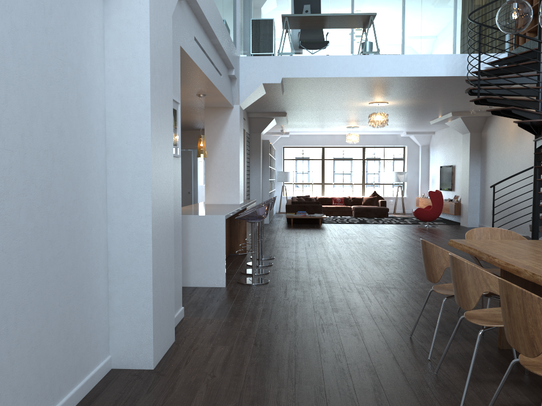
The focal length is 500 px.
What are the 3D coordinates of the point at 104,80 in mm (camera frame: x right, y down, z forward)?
(-1090, -800, 3258)

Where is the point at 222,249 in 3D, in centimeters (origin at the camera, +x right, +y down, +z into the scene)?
(-58, 55, 588)

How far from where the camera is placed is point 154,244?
3.36 metres

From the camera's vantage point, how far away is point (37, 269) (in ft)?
7.91

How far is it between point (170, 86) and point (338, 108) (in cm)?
863

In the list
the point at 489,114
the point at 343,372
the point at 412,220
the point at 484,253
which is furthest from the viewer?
the point at 412,220

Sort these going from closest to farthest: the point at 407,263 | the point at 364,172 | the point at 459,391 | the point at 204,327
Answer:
the point at 459,391
the point at 204,327
the point at 407,263
the point at 364,172

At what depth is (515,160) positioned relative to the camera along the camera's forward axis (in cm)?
1122

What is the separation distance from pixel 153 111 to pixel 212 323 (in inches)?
79.6

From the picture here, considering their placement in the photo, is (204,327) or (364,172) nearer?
(204,327)

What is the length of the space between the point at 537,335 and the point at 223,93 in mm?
5910

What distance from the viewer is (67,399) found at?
271 cm

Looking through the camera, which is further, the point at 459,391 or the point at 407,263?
the point at 407,263

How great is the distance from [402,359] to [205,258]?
294 cm

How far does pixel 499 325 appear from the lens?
9.31ft

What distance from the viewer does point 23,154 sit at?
2292 millimetres

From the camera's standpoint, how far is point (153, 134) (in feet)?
10.9

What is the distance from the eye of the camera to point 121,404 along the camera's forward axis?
2832mm

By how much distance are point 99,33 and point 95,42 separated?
0.10m

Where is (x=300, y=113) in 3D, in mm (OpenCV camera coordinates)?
(768, -2319, 12879)

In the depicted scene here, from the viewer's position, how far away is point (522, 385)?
3108mm

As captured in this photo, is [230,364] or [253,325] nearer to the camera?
[230,364]

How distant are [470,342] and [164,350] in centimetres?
238
